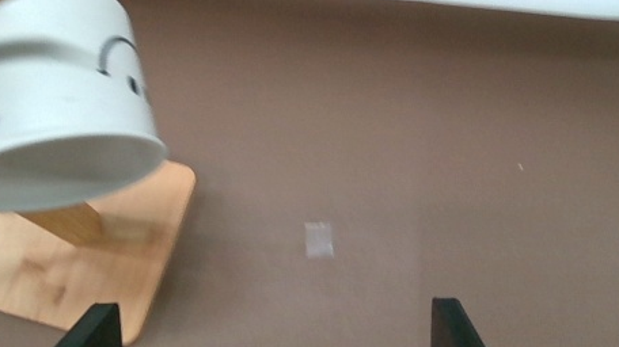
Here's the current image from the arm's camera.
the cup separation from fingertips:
0.127 m
